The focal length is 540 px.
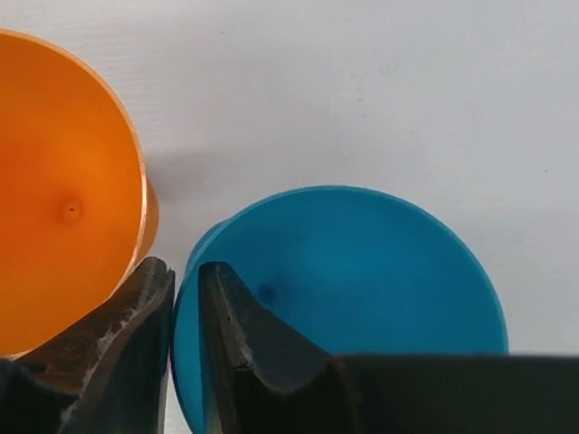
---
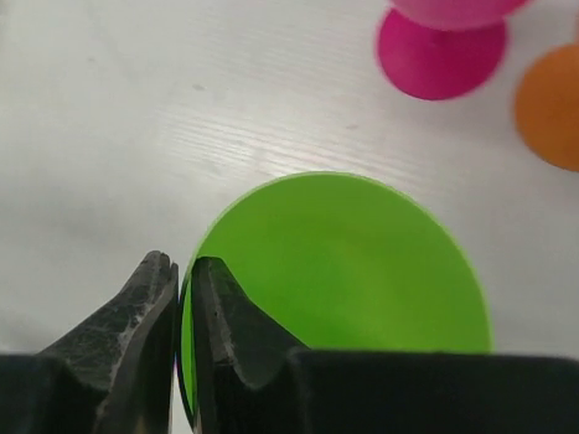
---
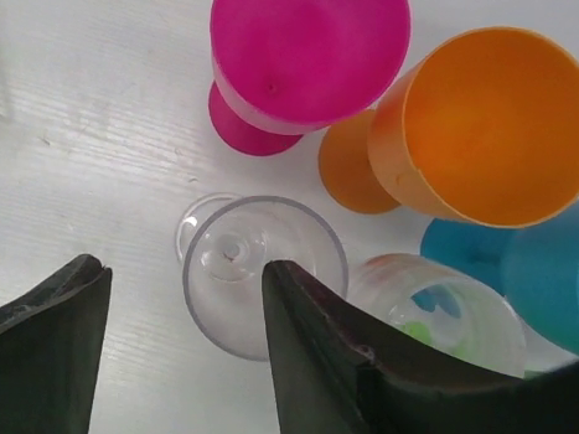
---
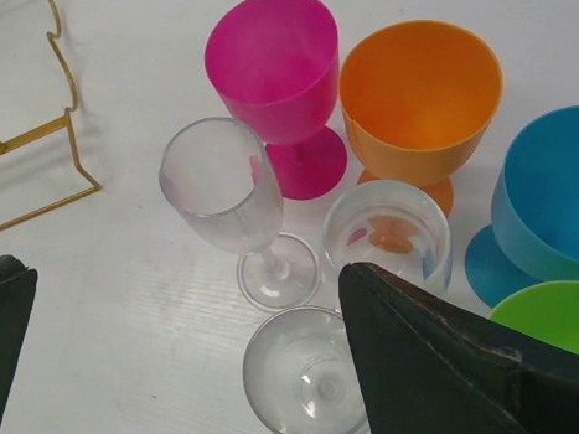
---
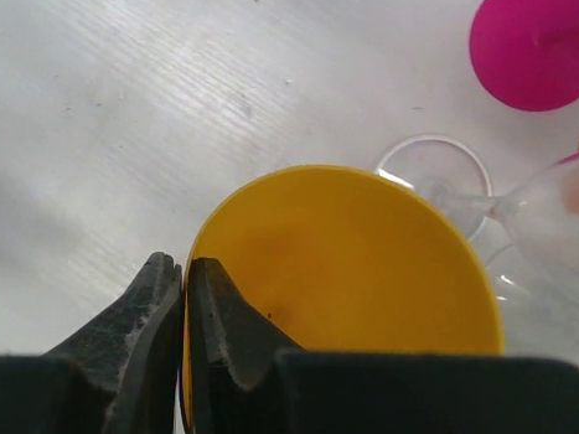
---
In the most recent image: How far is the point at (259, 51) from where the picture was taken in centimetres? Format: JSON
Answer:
{"result_cm": 29.0}
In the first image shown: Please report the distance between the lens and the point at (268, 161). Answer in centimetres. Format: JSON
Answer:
{"result_cm": 30.5}
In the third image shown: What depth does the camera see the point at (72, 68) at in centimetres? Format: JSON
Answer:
{"result_cm": 35.8}
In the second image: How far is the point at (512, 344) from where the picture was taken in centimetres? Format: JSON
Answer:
{"result_cm": 32.7}
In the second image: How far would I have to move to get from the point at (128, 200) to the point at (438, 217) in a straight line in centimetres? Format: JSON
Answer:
{"result_cm": 20.4}
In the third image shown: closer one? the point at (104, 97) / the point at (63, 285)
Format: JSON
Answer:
{"result": "point at (63, 285)"}
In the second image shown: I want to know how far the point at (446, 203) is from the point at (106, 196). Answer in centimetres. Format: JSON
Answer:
{"result_cm": 22.6}
